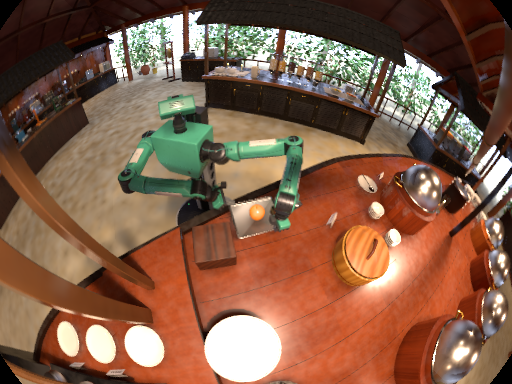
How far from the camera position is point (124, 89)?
513.4cm

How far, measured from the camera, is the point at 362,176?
4.570 ft

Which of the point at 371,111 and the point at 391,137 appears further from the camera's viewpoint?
the point at 391,137

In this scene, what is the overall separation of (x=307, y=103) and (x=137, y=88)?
6.128 metres

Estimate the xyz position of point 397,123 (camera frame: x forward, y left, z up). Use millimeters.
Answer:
(5160, -5411, 2620)

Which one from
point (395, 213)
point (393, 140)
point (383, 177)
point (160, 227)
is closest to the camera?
point (395, 213)

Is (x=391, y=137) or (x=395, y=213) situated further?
(x=391, y=137)

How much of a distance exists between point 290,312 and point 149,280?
669 millimetres

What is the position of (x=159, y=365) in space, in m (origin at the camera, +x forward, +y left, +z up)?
(0.443, 0.410, -0.738)

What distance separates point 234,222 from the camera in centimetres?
86.9

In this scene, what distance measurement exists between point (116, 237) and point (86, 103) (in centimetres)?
741.2

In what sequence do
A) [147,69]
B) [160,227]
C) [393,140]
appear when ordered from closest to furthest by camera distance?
[160,227], [393,140], [147,69]

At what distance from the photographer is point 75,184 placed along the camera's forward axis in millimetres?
2061

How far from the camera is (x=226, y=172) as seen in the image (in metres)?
2.501

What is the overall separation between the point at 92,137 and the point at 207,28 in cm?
350.5

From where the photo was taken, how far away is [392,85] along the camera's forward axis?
5.813m

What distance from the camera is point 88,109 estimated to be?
4.102 m

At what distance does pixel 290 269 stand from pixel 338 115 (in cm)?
339.0

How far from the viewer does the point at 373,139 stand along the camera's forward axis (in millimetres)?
3766

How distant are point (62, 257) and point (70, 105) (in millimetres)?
3986

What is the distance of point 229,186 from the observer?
2342 mm

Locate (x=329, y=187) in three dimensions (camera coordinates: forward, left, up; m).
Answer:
(1.288, -0.549, 0.034)

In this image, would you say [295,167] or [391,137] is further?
[391,137]
